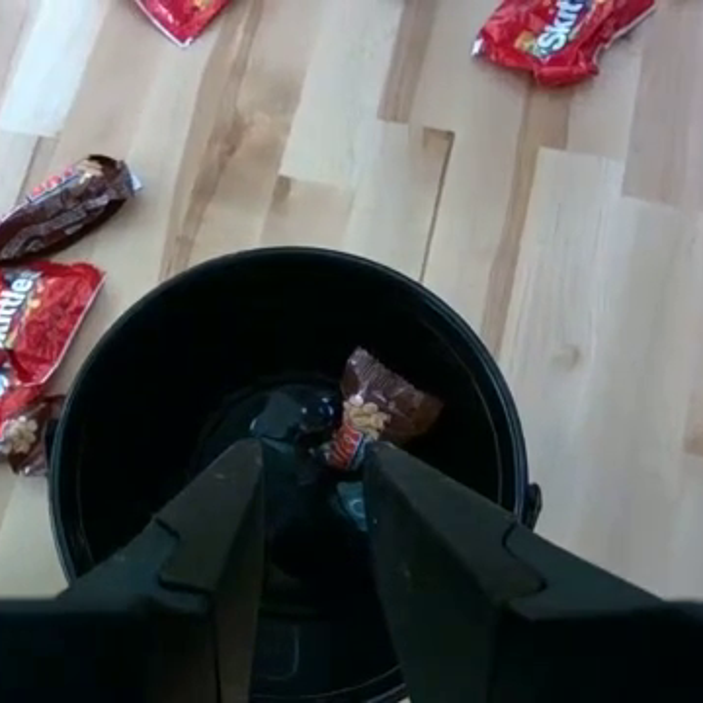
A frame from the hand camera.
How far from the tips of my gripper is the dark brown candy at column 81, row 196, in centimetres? My estimate: 27 cm.
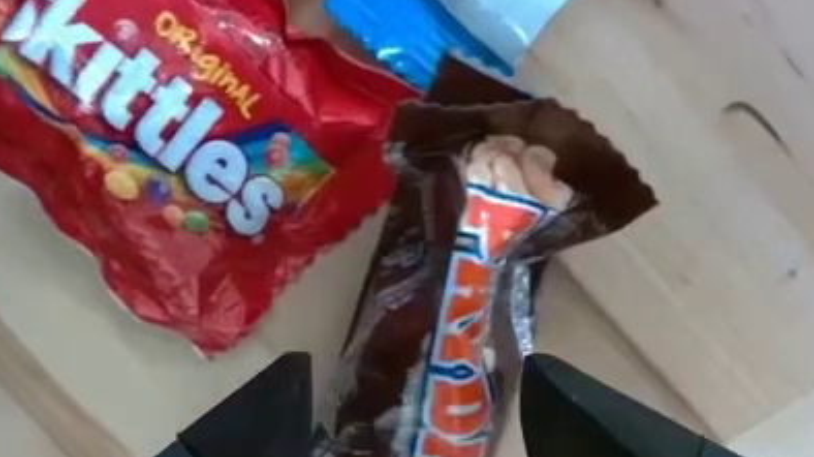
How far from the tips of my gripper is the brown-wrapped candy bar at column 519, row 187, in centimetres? My estimate: 4 cm.
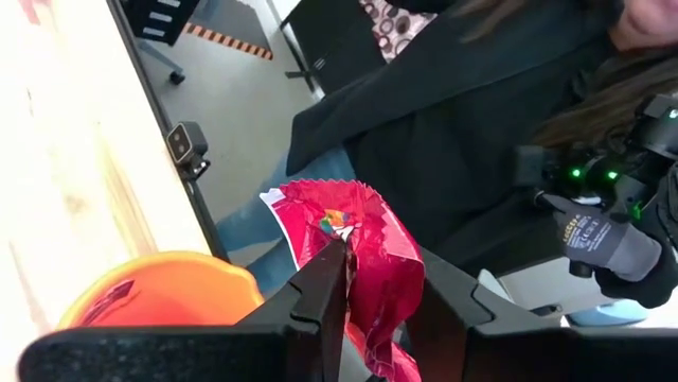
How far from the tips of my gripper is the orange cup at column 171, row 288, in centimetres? My estimate: 27 cm.
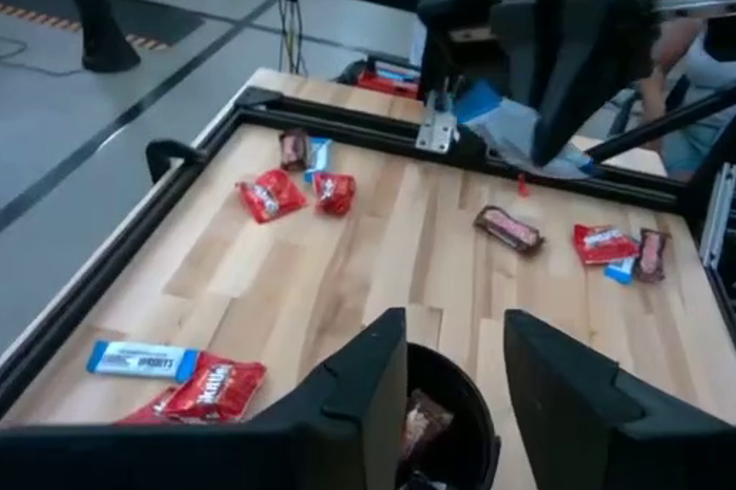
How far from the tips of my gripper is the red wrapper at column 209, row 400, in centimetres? My estimate: 36 cm.
